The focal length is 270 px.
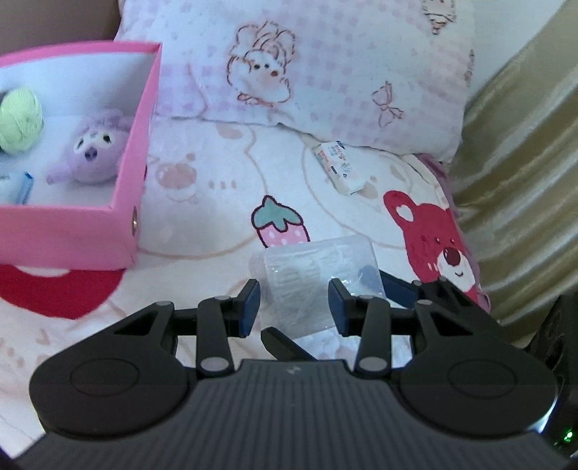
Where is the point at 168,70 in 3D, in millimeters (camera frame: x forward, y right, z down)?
(260, -149, -185)

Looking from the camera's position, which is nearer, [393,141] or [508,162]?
[393,141]

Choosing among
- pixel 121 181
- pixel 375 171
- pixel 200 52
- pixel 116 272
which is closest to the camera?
pixel 121 181

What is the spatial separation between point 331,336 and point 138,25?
43.1cm

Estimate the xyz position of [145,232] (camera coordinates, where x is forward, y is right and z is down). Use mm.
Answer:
(236, -144, 8)

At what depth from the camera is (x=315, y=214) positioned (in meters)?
0.332

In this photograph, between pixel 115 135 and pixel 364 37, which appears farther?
pixel 364 37

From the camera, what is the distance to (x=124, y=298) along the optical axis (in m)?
0.197

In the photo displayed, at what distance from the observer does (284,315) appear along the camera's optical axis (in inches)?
5.79

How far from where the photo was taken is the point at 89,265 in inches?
7.22

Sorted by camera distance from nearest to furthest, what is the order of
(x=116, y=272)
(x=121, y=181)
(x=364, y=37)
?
(x=121, y=181)
(x=116, y=272)
(x=364, y=37)

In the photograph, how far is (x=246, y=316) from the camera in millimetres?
102

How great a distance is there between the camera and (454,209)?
0.486 metres

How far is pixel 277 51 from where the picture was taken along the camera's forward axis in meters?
0.304

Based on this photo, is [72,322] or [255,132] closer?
[72,322]

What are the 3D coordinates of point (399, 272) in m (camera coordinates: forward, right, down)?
(0.339, 0.144, 0.064)

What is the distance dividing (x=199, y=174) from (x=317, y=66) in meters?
0.221

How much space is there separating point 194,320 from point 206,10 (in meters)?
0.347

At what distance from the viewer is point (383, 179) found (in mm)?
428

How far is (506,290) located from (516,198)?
0.258m

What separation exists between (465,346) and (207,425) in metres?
0.068

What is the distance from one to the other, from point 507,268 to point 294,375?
30.67 inches

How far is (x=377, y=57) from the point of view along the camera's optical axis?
34.5cm
